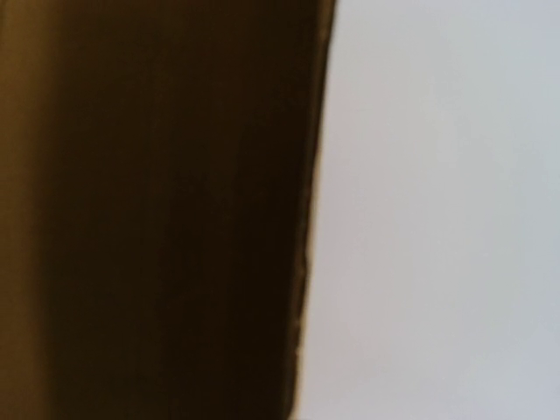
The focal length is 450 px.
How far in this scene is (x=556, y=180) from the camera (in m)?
0.172

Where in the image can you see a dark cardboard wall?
(175, 210)
